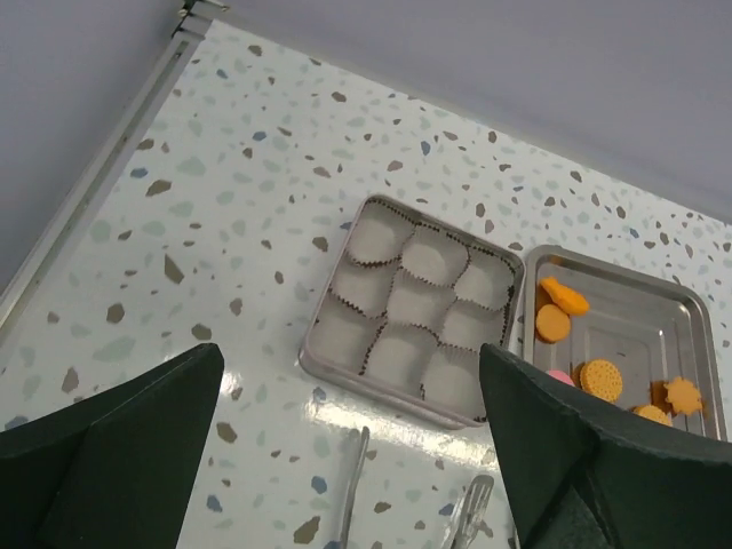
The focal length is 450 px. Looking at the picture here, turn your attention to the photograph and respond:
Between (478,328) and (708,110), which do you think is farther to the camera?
(708,110)

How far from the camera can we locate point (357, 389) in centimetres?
40.7

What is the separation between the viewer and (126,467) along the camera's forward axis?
90mm

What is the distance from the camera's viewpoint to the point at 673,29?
0.461 metres

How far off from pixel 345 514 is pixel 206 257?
0.879 ft

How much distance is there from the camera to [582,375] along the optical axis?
487mm

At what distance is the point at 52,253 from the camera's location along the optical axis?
403 millimetres

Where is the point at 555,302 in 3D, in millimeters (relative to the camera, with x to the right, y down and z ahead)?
(207, 28, 506)

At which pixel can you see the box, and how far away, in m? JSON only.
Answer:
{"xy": [412, 310], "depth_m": 0.440}

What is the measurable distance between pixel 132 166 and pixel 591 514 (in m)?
0.492

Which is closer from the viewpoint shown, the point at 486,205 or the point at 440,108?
the point at 486,205

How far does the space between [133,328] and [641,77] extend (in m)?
0.608

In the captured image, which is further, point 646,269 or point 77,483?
point 646,269

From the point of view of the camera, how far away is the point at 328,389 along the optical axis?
418mm

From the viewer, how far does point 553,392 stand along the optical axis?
0.323 feet

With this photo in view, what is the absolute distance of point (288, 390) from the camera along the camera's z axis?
40.8 centimetres

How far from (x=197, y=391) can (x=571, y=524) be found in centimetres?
9.9

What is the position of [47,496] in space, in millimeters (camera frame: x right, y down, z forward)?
(-51, 34, 68)
